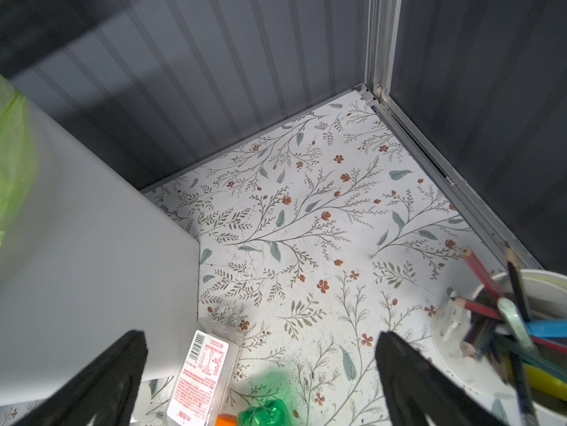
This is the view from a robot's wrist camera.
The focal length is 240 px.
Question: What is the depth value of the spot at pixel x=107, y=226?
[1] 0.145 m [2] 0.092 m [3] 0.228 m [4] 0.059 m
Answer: 3

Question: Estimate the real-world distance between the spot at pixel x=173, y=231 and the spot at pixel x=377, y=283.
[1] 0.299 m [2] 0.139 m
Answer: 1

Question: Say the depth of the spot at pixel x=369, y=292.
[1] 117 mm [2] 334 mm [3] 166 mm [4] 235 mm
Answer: 2

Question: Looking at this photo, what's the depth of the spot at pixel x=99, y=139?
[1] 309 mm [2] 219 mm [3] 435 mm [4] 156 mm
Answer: 3

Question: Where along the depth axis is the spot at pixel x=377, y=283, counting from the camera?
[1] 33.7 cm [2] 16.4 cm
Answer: 1

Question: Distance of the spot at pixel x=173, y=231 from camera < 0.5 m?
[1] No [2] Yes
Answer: 2

